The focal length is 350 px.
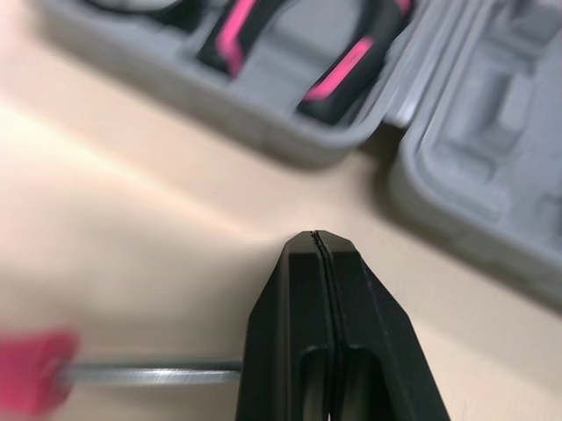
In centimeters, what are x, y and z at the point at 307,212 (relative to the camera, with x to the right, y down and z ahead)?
(0.6, 0.0, 10.1)

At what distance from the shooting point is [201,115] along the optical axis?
4.12 inches

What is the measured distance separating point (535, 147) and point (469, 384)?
74 millimetres

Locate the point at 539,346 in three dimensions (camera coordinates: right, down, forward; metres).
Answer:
(0.071, 0.037, 0.096)

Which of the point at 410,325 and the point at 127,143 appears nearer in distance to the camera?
the point at 410,325

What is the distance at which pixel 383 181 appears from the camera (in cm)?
10.7

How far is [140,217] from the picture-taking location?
9.6 centimetres

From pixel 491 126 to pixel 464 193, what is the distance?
0.03 meters

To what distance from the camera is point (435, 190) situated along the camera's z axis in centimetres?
8.6

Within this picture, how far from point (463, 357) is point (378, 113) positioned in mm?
69

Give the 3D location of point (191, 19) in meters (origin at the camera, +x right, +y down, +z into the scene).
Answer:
(-0.027, -0.056, 0.099)

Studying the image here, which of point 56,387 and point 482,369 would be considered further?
point 482,369

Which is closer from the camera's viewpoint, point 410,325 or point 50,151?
point 410,325

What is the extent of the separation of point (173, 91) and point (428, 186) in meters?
0.08

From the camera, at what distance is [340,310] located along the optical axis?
2.46 inches

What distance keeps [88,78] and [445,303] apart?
4.99 inches

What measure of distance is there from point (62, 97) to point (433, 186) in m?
0.11

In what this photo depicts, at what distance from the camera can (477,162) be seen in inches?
4.01

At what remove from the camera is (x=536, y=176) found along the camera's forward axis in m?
0.10

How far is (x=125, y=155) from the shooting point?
10.1cm

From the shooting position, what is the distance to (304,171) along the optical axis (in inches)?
4.14
